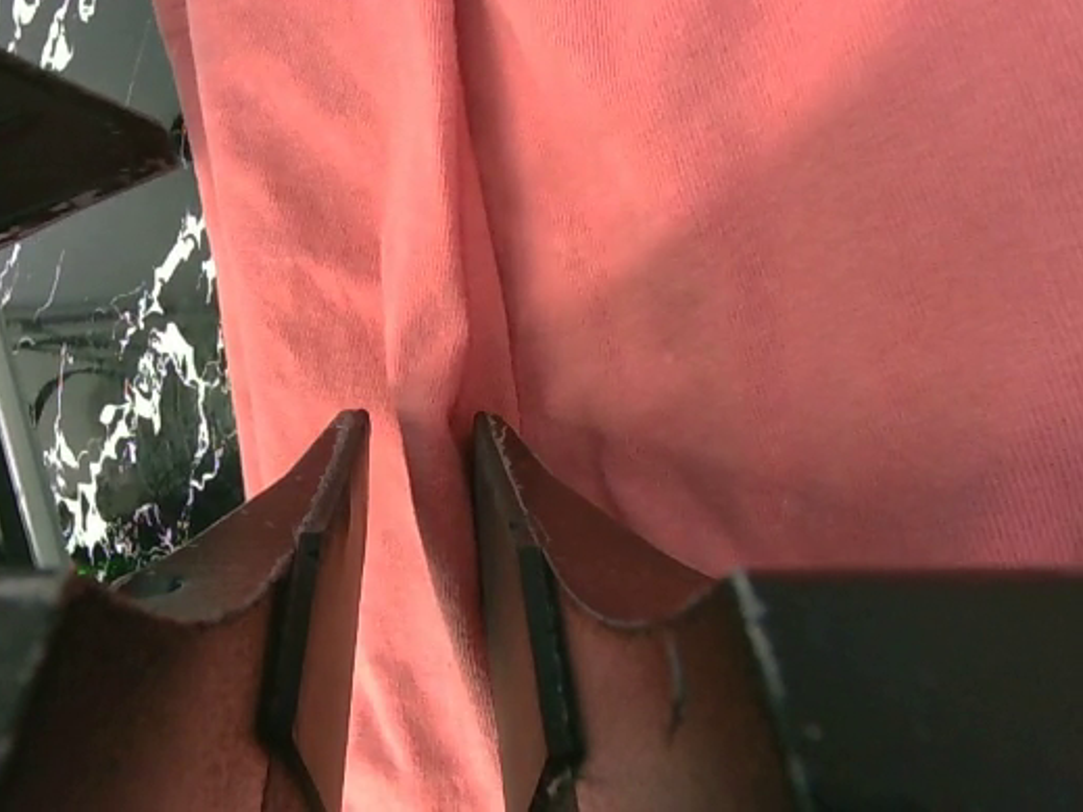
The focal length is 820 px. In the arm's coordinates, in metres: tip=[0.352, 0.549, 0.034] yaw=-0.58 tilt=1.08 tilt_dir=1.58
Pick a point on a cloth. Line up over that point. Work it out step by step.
Cloth: pixel (654, 134)
Spot straight below the gripper: (418, 426)
Offset right in the picture ≈ 0.043 m
Offset up in the picture ≈ 0.048 m
Picture right, in the arm's axes = (cos(yaw), sin(yaw)) = (cos(-0.58), sin(-0.58)) = (0.836, -0.548)
Picture up, in the arm's axes = (-sin(yaw), cos(yaw)) = (0.548, 0.836)
Move = offset right × picture right + offset up × picture up = 0.043 × (0.836, -0.548) + 0.048 × (0.548, 0.836) = (0.062, 0.017) m
New position = tip + move = (0.352, 0.549) + (0.062, 0.017) = (0.414, 0.566) m
Distance to move = √(0.062² + 0.017²) = 0.064 m
Lined up already (within 0.02 m)? 0.064 ≥ 0.02, so no
